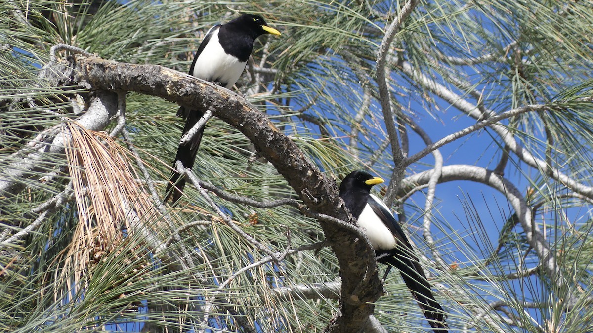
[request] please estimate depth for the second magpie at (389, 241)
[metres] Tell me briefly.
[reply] Close to 1.64 m.
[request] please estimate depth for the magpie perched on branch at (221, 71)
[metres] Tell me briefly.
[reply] Close to 1.85 m.
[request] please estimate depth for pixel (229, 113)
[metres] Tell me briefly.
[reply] Close to 1.39 m.
